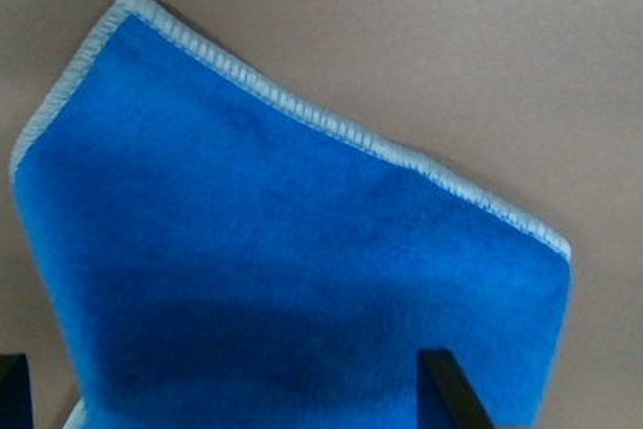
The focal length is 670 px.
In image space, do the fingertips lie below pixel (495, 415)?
no
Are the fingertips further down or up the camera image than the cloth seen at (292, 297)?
down
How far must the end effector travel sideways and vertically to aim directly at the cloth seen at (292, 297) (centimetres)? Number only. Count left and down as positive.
-1.8, -0.5
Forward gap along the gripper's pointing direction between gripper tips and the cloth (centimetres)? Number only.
2.9
